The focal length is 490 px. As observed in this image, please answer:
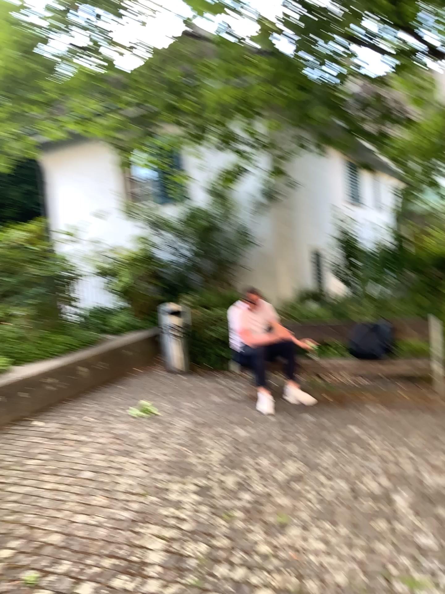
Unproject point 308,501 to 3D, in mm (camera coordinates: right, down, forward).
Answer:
(460, 1116, 2613)

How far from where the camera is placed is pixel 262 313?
4.84 metres

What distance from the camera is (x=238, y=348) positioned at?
186 inches

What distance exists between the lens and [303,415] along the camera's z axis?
13.0 feet

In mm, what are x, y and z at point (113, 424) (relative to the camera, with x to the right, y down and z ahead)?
(-896, 1113, 4094)

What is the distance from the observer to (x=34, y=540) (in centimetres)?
246

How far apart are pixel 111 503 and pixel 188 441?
3.06 ft

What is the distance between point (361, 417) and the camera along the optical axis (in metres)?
3.79

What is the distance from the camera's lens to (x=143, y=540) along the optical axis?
238 cm

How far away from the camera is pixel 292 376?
4836mm

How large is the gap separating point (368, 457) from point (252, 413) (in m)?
1.23

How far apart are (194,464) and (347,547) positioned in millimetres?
1257

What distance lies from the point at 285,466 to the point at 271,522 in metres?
0.64

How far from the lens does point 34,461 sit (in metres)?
3.45

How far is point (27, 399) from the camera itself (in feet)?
15.6

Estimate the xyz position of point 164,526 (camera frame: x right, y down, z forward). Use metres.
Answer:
(-0.29, 1.19, 2.49)
